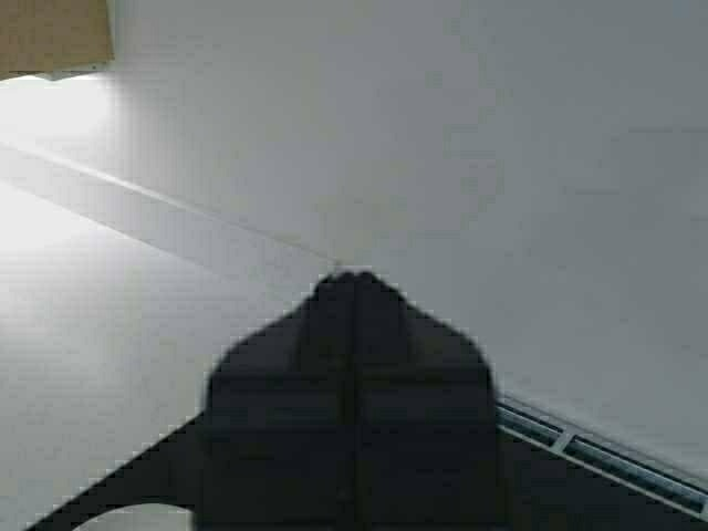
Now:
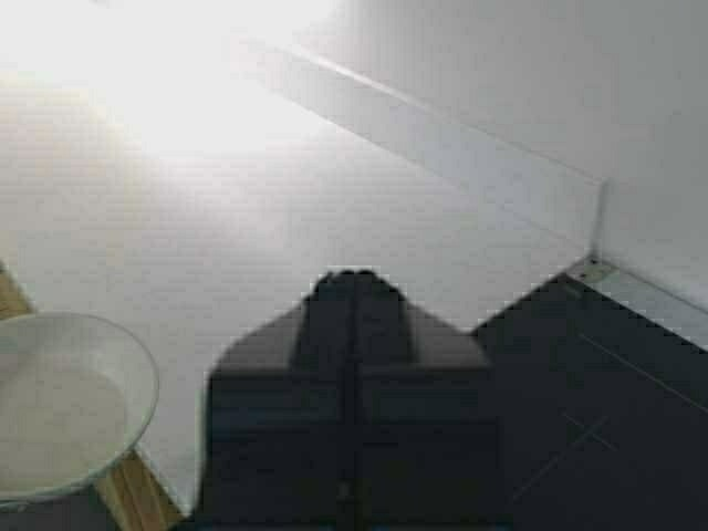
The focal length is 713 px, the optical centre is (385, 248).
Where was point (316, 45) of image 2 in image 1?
[94, 160]
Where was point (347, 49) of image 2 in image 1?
[121, 162]
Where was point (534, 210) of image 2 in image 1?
[291, 293]
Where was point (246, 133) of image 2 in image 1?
[26, 245]
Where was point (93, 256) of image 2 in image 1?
out of view
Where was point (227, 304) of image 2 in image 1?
out of view
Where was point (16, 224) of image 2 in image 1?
out of view
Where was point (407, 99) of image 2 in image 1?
[176, 203]
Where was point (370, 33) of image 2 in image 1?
[138, 147]
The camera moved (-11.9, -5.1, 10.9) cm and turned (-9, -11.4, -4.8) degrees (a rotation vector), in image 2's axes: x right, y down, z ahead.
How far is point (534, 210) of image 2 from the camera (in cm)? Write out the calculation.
Same point in image 1: (291, 293)
Lens distortion: small
With the camera's turn undone = (291, 293) rotated by (9, 11.4, 4.8) degrees = (435, 179)
Parallax in x = 435 - 534 = -99 px
Pixels from centre = 435 - 385 = 50 px
Depth = (focal length * move right - pixels from centre * move ahead) / parallax = (713 * (-11.9) - 50 * 10.9) / (-99) = (-8484.7 - 545) / (-99) = -9029.7 / (-99) = 91.2 cm
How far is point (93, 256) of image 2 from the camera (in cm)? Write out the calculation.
Same point in image 1: out of view, so can't triangulate
Depth by eye: about 87.7 cm
